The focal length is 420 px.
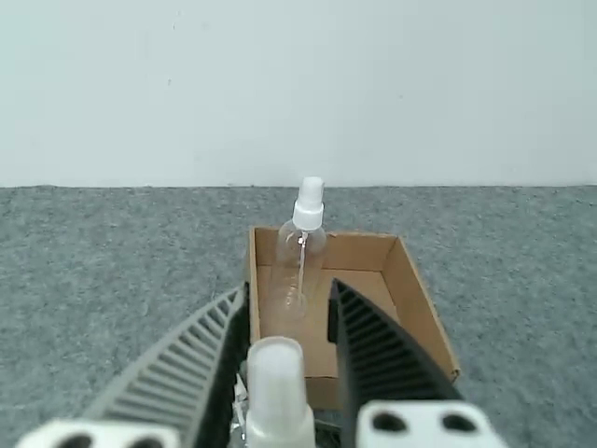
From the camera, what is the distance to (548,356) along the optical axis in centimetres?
44.6

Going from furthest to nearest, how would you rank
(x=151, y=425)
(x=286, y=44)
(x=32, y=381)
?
(x=286, y=44) → (x=32, y=381) → (x=151, y=425)

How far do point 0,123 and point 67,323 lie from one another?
28.2cm

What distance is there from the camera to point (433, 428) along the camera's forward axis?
72 millimetres

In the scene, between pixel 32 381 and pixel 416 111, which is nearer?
pixel 32 381

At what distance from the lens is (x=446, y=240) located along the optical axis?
0.574 metres

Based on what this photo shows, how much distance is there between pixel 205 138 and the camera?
0.578 metres

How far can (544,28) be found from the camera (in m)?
0.546

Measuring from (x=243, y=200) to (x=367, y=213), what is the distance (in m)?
0.175

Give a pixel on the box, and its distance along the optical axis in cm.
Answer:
(414, 299), 43.8 cm

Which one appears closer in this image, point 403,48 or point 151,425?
point 151,425

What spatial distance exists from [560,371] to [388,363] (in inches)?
17.20

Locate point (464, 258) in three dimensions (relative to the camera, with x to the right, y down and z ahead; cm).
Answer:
(21.9, 3.9, 55.4)

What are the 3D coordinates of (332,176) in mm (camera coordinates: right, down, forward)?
(54, -80, 652)

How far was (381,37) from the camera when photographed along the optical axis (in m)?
0.517

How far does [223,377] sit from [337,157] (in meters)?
0.560

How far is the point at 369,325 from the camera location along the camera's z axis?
0.354 feet

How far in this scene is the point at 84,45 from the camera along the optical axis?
18.58 inches
